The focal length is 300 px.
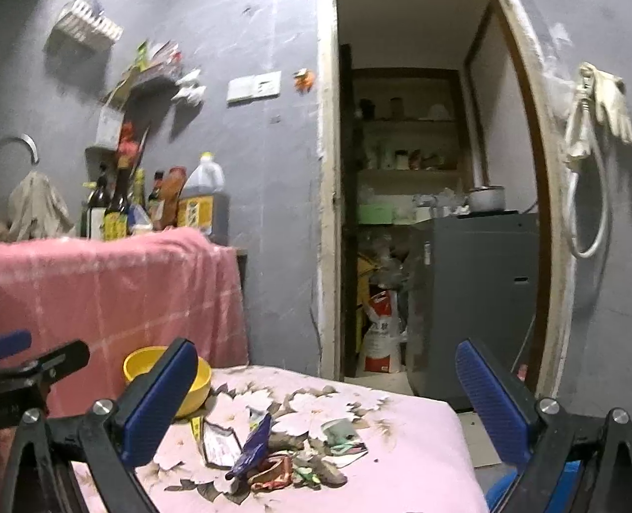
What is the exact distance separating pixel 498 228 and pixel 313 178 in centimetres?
78.2

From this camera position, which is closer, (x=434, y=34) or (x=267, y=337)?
(x=267, y=337)

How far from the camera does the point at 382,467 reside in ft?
0.850

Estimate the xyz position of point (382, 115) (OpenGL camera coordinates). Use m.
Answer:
(0.482, 1.037, -2.006)

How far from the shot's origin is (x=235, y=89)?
2.733 ft

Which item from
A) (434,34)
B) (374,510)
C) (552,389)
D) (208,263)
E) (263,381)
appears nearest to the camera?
(374,510)

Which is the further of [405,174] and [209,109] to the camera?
[405,174]

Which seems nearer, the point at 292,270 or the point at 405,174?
the point at 292,270

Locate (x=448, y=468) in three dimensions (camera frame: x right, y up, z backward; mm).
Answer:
(139, -226, -240)

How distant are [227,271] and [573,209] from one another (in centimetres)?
98.4

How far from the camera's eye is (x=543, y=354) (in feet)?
2.357

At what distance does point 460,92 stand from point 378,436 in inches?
89.76

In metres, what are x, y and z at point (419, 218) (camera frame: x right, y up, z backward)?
(0.720, 0.264, -2.006)

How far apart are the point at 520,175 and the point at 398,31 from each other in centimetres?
120.7

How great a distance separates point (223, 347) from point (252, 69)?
32.71 inches

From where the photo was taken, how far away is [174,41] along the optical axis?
2.922ft

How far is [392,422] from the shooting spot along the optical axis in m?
0.339

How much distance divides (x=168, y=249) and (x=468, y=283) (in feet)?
3.397

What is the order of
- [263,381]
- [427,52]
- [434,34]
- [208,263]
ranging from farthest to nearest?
[427,52], [434,34], [208,263], [263,381]

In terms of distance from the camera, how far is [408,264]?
1554 mm

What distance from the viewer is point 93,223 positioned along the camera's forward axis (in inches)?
27.37

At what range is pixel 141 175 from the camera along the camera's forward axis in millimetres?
853

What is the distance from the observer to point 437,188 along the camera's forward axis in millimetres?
1993
